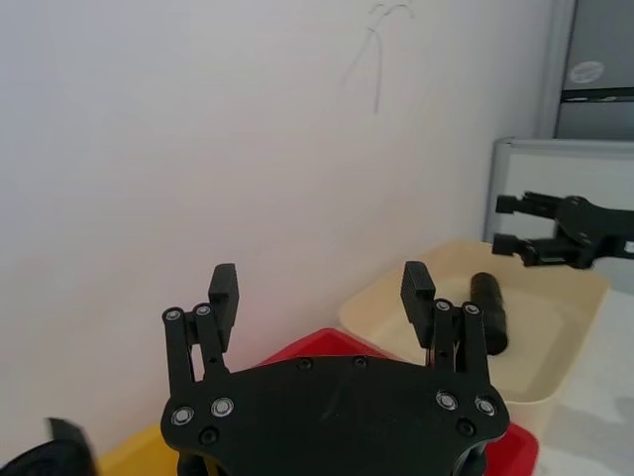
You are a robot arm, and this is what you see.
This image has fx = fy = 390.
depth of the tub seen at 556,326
Somewhere near 55.9 centimetres.
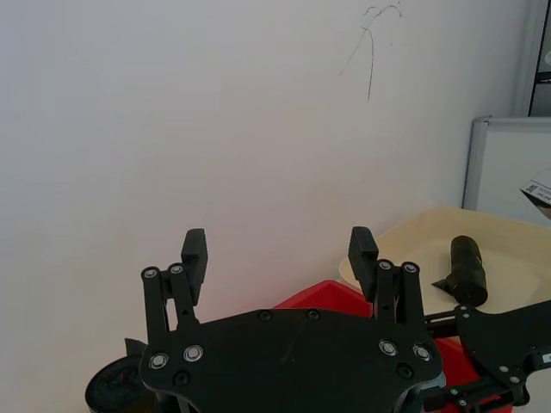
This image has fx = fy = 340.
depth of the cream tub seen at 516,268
Somewhere near 59.0 centimetres.
